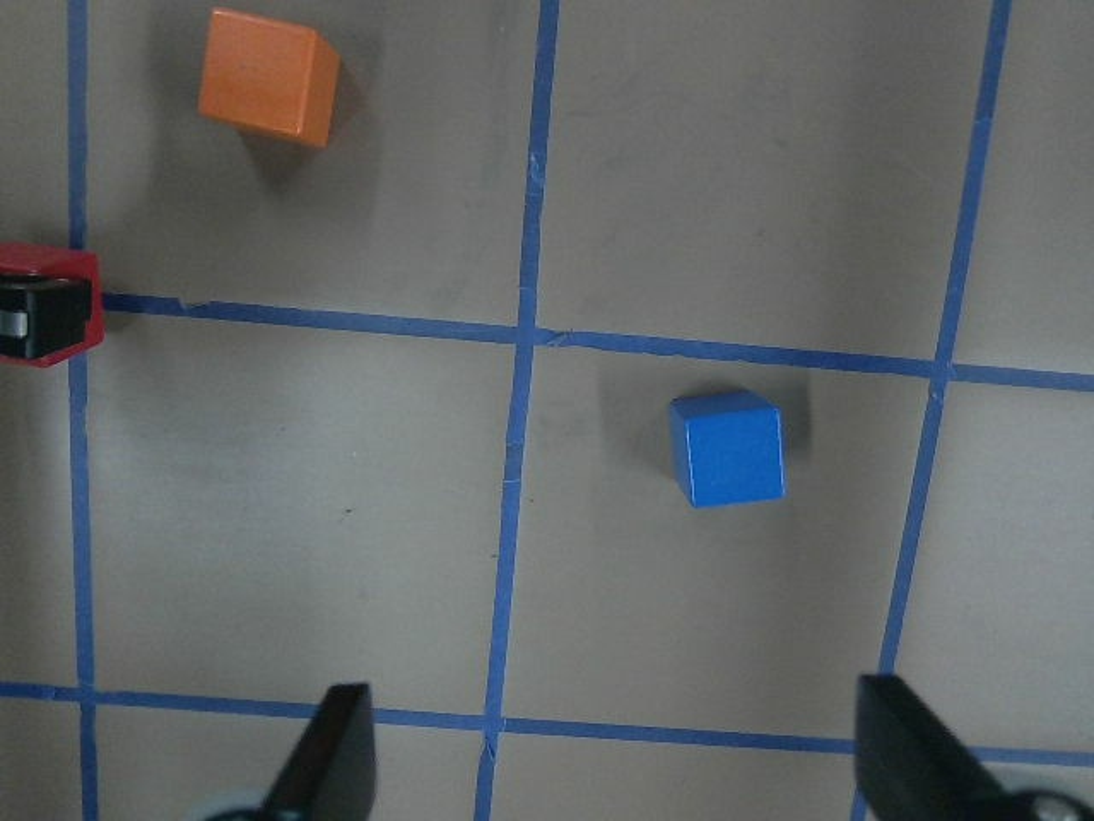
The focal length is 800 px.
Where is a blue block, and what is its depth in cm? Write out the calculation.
Location: (727, 437)
Edges: (722, 396), (734, 501)
Apparent size = √((734 − 722)² + (501 − 396)²) = 106 px
Actual size ≈ 5.7 cm
Depth = focal length × actual size ÷ apparent size = 800 × 5.7 ÷ 106 = 43.0 cm
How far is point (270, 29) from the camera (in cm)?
36.3
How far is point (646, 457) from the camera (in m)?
0.455
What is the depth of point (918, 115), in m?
0.424
